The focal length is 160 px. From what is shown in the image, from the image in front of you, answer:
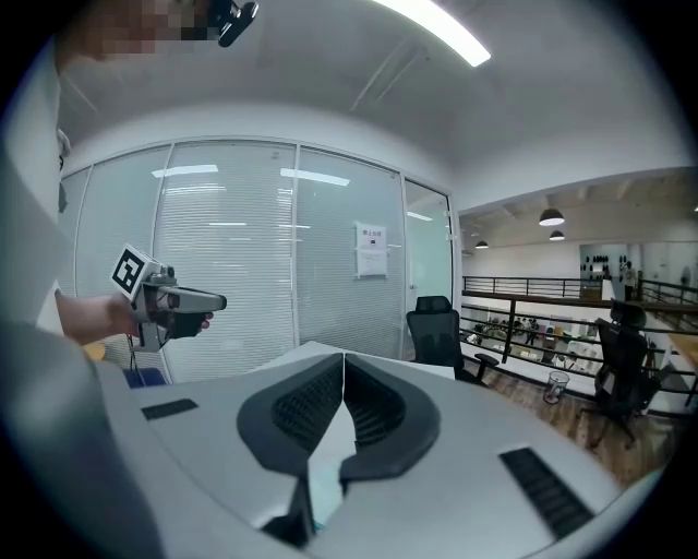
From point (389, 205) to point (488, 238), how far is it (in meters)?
3.296

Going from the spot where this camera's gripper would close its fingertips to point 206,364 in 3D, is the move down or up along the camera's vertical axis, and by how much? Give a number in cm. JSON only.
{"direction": "down", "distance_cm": 59.2}

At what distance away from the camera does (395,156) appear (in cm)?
156.0

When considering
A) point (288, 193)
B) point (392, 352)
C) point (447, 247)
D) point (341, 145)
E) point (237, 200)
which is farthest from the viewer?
point (447, 247)

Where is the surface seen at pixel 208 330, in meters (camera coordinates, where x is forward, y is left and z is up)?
(0.918, 0.970, -0.382)

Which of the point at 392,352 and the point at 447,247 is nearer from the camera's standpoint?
the point at 392,352

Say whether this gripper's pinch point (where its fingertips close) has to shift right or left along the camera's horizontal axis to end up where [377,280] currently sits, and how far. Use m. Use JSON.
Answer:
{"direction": "right", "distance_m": 0.281}

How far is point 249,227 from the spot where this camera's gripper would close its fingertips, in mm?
1222

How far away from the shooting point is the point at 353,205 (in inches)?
54.18

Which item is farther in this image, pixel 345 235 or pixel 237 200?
pixel 345 235

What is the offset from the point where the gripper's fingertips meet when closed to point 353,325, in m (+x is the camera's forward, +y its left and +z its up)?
(1.291, -0.059, -0.385)

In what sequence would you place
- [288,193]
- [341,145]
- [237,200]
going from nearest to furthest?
1. [237,200]
2. [288,193]
3. [341,145]

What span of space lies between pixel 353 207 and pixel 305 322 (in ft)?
3.402

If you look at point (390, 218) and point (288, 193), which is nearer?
point (288, 193)

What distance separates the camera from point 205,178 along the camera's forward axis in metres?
0.878

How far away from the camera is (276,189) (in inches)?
43.52

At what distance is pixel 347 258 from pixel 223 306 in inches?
45.95

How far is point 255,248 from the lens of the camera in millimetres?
1060

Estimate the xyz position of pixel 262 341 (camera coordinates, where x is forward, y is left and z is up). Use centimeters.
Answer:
(107.6, 62.4, -47.8)

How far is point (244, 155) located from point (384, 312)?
180.8cm

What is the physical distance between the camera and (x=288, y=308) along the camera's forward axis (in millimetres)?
1160

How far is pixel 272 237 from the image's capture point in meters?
1.107

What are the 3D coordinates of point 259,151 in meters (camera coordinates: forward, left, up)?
(1.029, 0.705, 0.986)

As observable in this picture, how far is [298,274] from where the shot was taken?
120.0 centimetres

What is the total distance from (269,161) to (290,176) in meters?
0.214

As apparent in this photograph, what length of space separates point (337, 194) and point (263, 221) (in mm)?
642

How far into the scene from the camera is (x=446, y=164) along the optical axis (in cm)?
191.8
